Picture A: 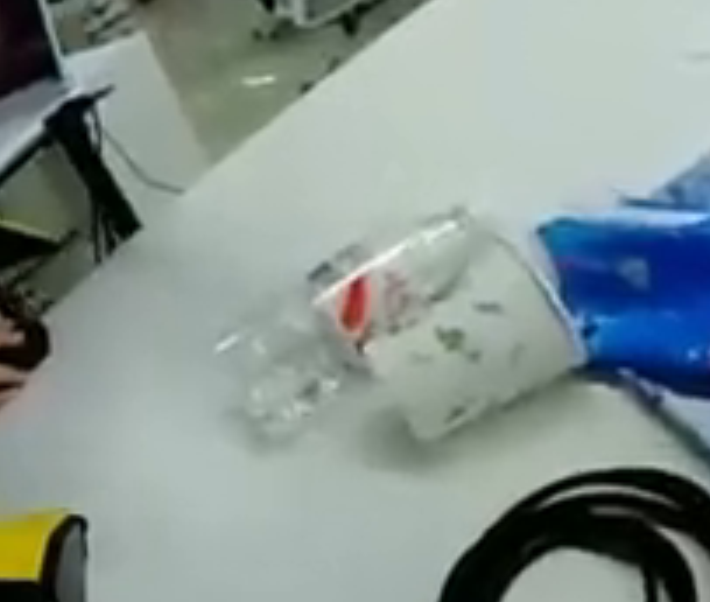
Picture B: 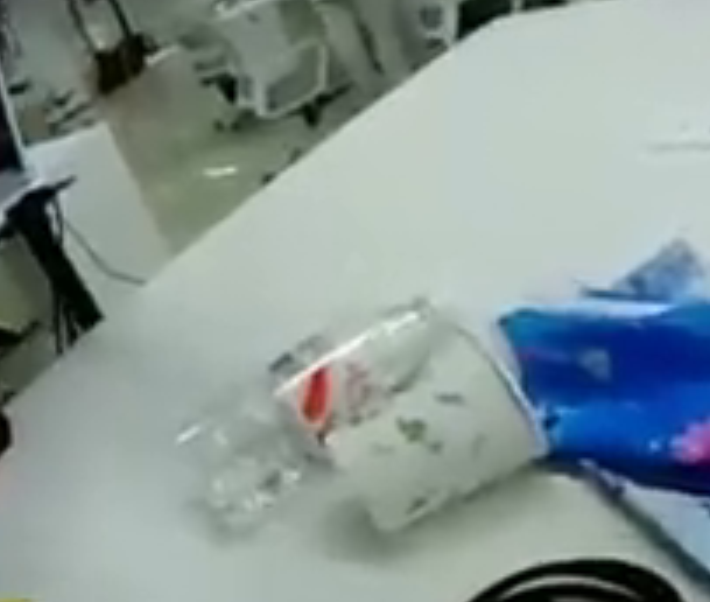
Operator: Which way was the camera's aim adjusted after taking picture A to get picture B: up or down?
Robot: up
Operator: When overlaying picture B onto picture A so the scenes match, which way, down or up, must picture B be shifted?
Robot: up
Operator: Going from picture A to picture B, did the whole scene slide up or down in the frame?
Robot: down
